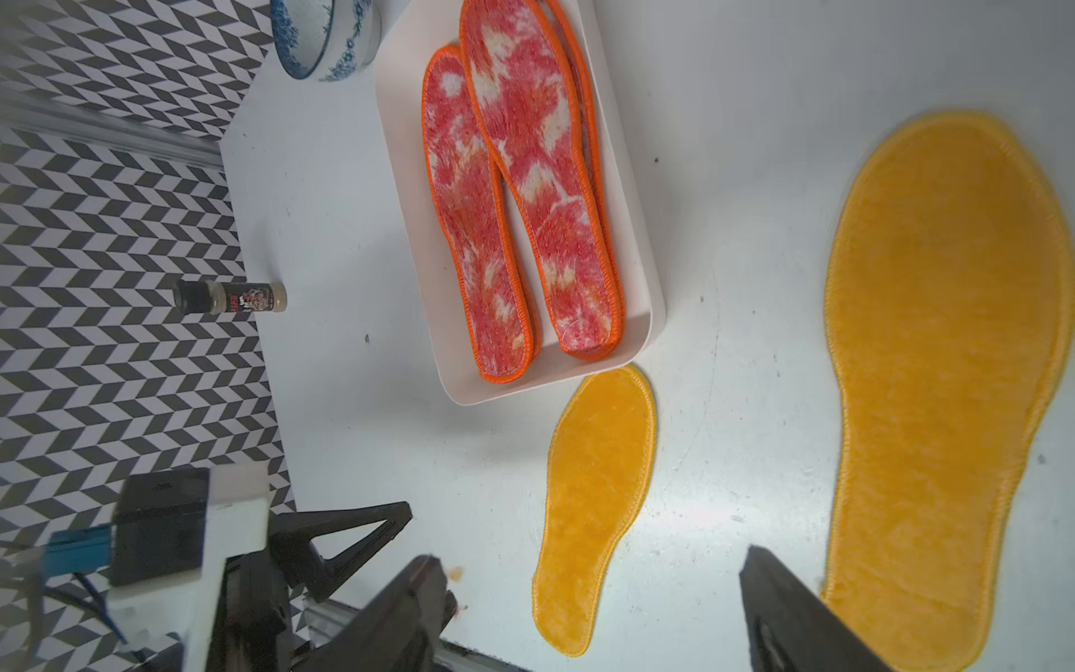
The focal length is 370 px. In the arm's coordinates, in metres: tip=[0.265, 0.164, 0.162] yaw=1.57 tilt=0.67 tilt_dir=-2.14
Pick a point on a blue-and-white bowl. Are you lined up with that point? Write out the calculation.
Blue-and-white bowl: at (349, 52)
Spot straight below the gripper: (709, 415)
Offset right in the picture ≈ -0.325 m
Offset up in the picture ≈ 0.271 m
Picture right, in the arm's axes = (cos(yaw), sin(yaw)) = (cos(1.57), sin(1.57)) = (0.001, 1.000)
Picture up, in the arm's axes = (-sin(yaw), cos(yaw)) = (-1.000, 0.001)
Move = offset right × picture right + offset up × picture up = -0.325 × (0.001, 1.000) + 0.271 × (-1.000, 0.001) = (-0.271, -0.325) m
Goal = tip + move = (0.265, 0.164) + (-0.271, -0.325) = (-0.006, -0.161) m
Length of the move = √((-0.271)² + (-0.325)²) = 0.423 m
Lined up (within 0.02 m)? 0.423 ≥ 0.02, so no
